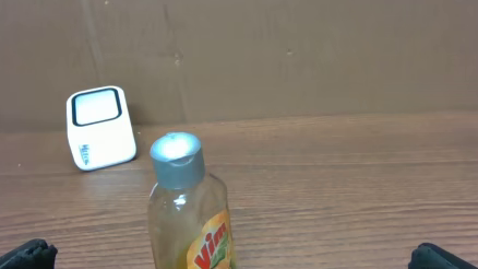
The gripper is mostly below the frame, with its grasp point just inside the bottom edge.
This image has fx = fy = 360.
> How long is a straight line from the fingertips to the bottle seen at [190, 229]?
Options: 6.9 centimeters | 24.0 centimeters | 12.9 centimeters
12.9 centimeters
